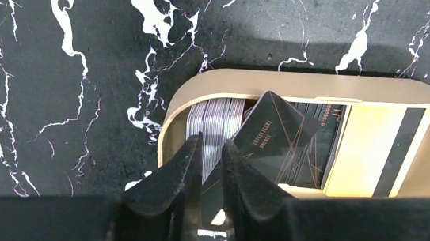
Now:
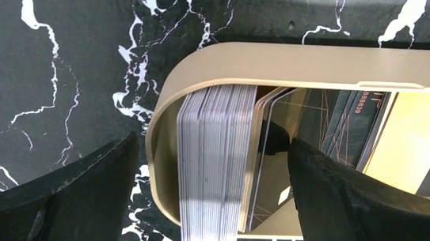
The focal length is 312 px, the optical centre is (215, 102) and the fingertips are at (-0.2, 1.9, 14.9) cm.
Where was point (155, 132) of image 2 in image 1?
[167, 135]
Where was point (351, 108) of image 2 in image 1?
[317, 121]
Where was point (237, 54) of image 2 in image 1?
[230, 76]
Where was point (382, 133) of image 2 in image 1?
[342, 142]
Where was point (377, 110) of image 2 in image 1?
[337, 123]
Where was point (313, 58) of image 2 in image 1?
[285, 80]
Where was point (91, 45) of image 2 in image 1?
[114, 69]
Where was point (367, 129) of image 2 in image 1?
[330, 140]
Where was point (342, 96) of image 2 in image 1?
[310, 111]
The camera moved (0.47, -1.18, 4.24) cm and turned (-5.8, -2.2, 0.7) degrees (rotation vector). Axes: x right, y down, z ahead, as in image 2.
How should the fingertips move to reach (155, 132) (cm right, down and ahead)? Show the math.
Match in image 1: (167, 135)
Lens distortion: small
Without the rotation = (167, 135) rotated by (5.8, 2.2, -0.7) degrees = (180, 104)
Shift in y = 104 - 132 = -28 px
Pixels from centre = 104 - 102 = 2 px
Depth = (focal length * move down - pixels from centre * move ahead) / shift = (312 * (-1.18) - 2 * 4.24) / (-28) = (-368.16 - 8.48) / (-28) = -376.64 / (-28) = 13.5 cm
Right of the camera = (x - centre x) * depth / focal length = (155 - 215) * 13.5 / 312 = -2.6 cm
Down from the camera = (y - centre y) * depth / focal length = (132 - 102) * 13.5 / 312 = 1.3 cm
From the fingertips = (right, down, depth) - fingertips = (-2.6, 1.3, 13.5) - (-0.2, 1.9, 14.9) = (-2.4, -0.6, -1.4) cm
Between the fingers? maybe
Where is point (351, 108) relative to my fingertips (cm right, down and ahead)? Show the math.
Match in image 1: (317, 121)
Lens distortion: small
Without the rotation = (317, 121) rotated by (5.8, 2.2, -0.7) degrees = (330, 88)
Shift in x = 330 - 351 = -21 px
Pixels from centre = 330 - 215 = 115 px
Depth = (focal length * move right - pixels from centre * move ahead) / shift = (312 * 0.47 - 115 * 4.24) / (-21) = (146.64 - 487.6) / (-21) = -340.96 / (-21) = 16.2 cm
Right of the camera = (x - centre x) * depth / focal length = (351 - 215) * 16.2 / 312 = 7.1 cm
Down from the camera = (y - centre y) * depth / focal length = (108 - 102) * 16.2 / 312 = 0.3 cm
From the fingertips = (right, down, depth) - fingertips = (7.1, 0.3, 16.2) - (-0.2, 1.9, 14.9) = (7.3, -1.6, 1.3) cm
Between the fingers? no
